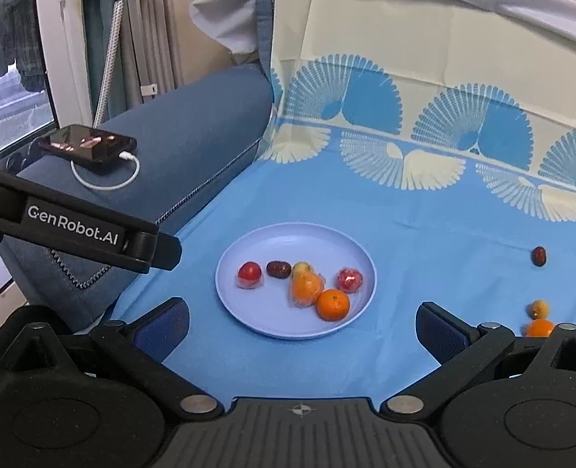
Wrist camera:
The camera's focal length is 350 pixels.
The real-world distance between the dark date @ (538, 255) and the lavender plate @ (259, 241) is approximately 16.9 inches.
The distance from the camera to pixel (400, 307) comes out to 16.0 inches.
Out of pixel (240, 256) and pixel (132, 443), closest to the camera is pixel (132, 443).
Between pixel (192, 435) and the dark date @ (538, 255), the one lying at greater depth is the dark date @ (538, 255).
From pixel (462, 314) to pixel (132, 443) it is 16.7 inches.
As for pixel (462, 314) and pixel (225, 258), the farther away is pixel (225, 258).
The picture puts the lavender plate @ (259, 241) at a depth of 19.5 inches.
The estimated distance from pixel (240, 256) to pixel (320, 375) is 7.9 inches.
